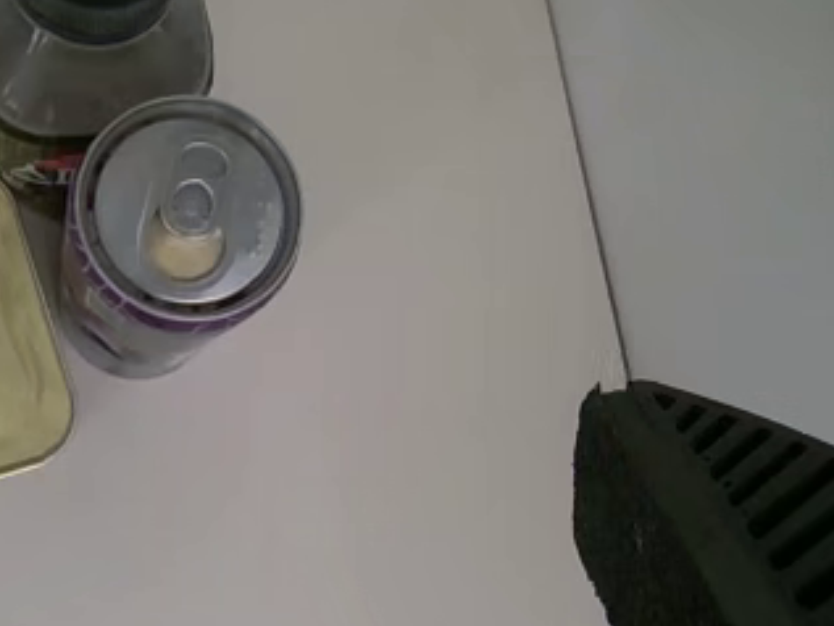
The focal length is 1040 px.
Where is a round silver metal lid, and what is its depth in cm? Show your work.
Location: (188, 198)
Endpoints: (124, 273), (266, 132)
Span in the image = sqrt((266 - 124)^2 + (273 - 132)^2) = 200 px
Physical span: about 4.8 cm
Distance from the camera = focal length * physical span / span in the image = 1040 * 4.8 / 200 = 25.0 cm
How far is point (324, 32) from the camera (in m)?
0.423
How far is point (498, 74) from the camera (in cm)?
44.0
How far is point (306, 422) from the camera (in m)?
0.403
